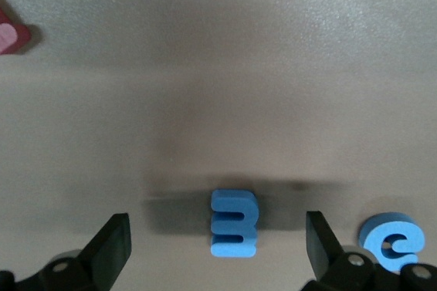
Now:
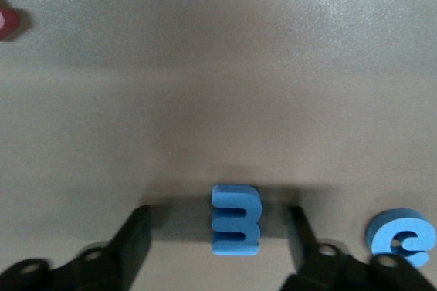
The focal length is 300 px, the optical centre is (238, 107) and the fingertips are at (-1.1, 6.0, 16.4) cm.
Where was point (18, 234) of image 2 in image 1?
[18, 227]
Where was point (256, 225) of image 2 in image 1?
[253, 227]
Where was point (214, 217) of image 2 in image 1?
[213, 220]
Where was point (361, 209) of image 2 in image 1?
[353, 213]
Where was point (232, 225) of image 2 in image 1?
[230, 228]
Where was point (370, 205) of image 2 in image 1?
[362, 209]
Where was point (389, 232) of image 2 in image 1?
[380, 235]
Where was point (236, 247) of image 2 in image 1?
[234, 249]
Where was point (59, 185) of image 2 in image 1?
[59, 184]
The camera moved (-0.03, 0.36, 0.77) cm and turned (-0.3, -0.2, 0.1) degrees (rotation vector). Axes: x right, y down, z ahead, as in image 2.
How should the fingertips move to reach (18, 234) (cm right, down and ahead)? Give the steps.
Same point in image 1: (18, 227)
Lens distortion: small
Corrected for the turn = (18, 227) rotated by (0.3, 0.2, -0.1) degrees = (20, 225)
Disparity in y = 225 - 234 = -9 px, too small to triangulate
Estimated depth: about 15.4 cm
Right of the camera: about -11.5 cm
Down from the camera: about 6.6 cm
From the fingertips = (right, down, depth) - fingertips = (-11.5, 6.6, 15.4) - (-1.1, 6.0, 16.4) = (-10.4, 0.6, -1.0) cm
Is that point where the fingertips would close? no
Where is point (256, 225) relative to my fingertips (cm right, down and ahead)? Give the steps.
Same point in image 1: (253, 227)
Lens distortion: small
Corrected for the turn = (253, 227) rotated by (0.3, 0.2, -0.1) degrees = (254, 225)
Disparity in x = 254 - 256 = -2 px, too small to triangulate
Estimated depth: about 14.4 cm
Right of the camera = (x - centre x) * depth / focal length = (256 - 238) * 14.4 / 300 = 0.9 cm
Down from the camera = (y - centre y) * depth / focal length = (225 - 107) * 14.4 / 300 = 5.7 cm
From the fingertips = (right, down, depth) - fingertips = (0.9, 5.7, 14.4) - (-1.1, 6.0, 16.4) = (2.0, -0.3, -2.0) cm
Is that point where the fingertips would close? yes
